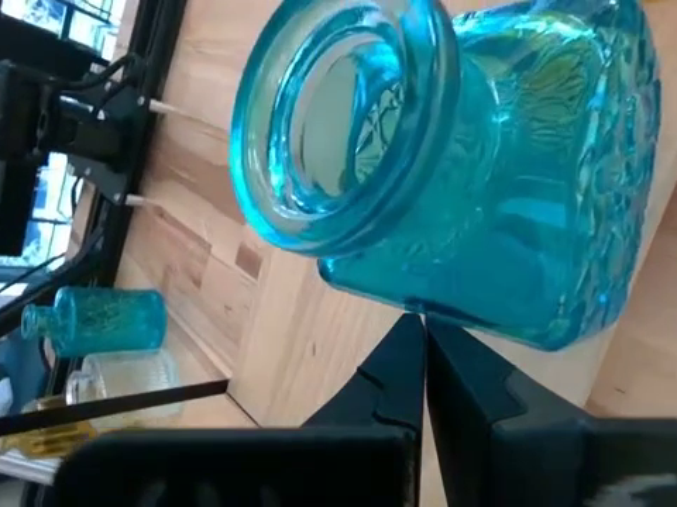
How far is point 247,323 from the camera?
300mm

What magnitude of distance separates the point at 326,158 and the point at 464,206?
0.031 meters

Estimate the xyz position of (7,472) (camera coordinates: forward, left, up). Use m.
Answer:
(0.535, 0.364, -0.243)

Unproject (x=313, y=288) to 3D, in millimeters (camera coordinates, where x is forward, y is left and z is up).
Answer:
(259, 13, -19)

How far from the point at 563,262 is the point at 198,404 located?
385 mm

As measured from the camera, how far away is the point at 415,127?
0.262ft

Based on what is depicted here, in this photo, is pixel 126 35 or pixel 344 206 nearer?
pixel 344 206

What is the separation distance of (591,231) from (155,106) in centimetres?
50.3

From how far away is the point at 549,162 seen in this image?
0.096 meters

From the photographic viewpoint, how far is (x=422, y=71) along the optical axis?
0.080m

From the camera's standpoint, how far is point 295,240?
0.093 m

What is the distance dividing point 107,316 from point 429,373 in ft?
1.408

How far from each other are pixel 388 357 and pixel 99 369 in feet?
1.345

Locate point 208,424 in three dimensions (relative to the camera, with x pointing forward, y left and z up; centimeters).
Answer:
(40.4, 11.1, -14.8)

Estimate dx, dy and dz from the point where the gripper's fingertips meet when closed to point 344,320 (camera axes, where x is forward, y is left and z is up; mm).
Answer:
(132, 17, -16)

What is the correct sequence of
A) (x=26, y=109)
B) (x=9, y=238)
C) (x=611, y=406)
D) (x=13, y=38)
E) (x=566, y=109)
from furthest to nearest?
(x=9, y=238)
(x=13, y=38)
(x=26, y=109)
(x=611, y=406)
(x=566, y=109)

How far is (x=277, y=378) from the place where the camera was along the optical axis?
0.900 ft

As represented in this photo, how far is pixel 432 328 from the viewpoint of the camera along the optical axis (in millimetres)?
92

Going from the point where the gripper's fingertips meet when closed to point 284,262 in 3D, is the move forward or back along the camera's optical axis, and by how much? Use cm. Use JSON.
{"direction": "forward", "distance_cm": 17.1}

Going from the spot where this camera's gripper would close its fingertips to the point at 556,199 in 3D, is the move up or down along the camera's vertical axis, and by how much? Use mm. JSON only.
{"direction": "up", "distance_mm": 31}

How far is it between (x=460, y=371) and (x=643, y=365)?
0.155 meters

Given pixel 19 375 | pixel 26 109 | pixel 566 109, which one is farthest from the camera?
pixel 19 375

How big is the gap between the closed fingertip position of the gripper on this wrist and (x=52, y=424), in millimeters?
223

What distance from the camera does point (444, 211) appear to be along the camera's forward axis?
3.68 inches

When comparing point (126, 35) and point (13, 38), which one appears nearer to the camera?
point (126, 35)

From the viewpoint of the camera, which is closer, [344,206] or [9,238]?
[344,206]

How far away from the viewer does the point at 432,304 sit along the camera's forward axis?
0.345 feet
